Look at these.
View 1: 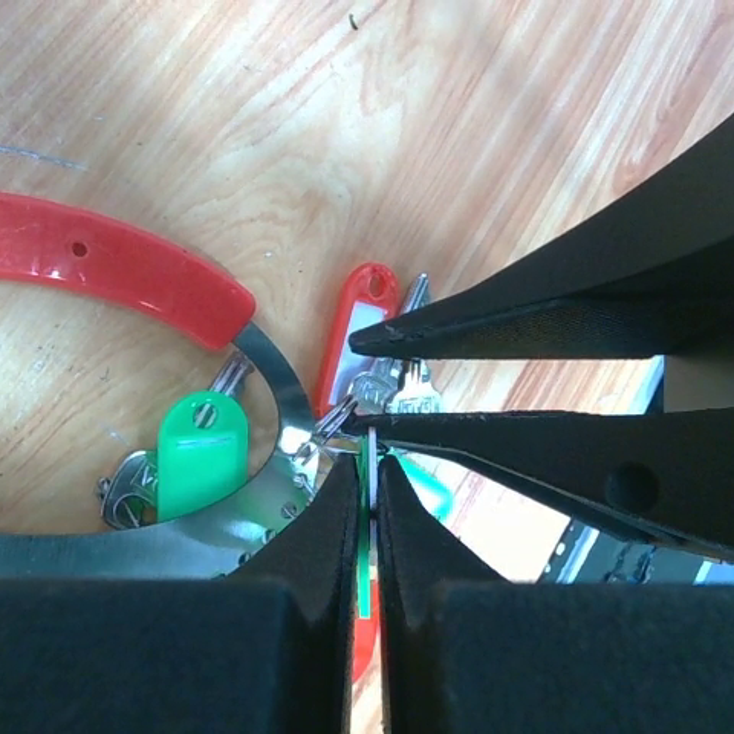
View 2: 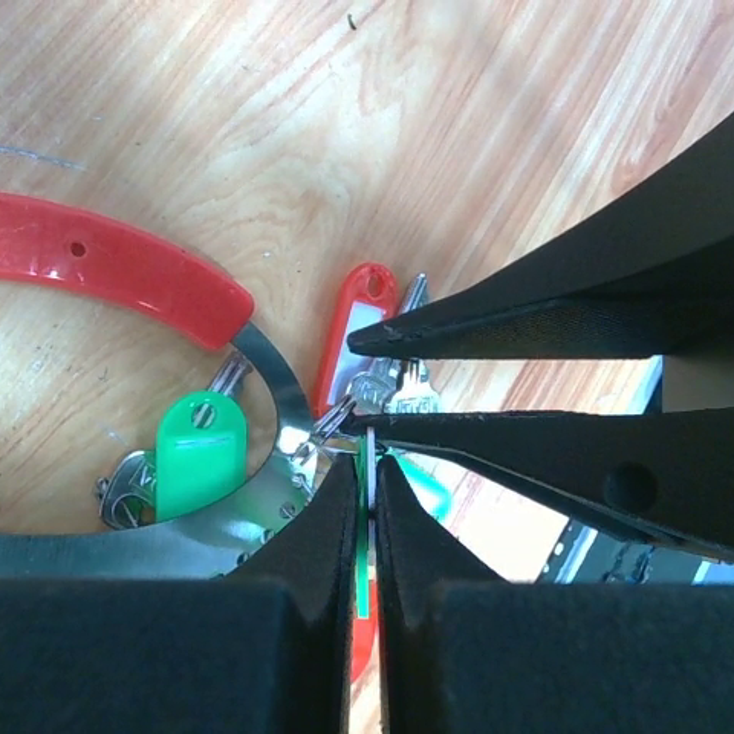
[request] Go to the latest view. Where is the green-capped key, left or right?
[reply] Left
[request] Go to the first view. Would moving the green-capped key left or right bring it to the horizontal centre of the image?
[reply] Right
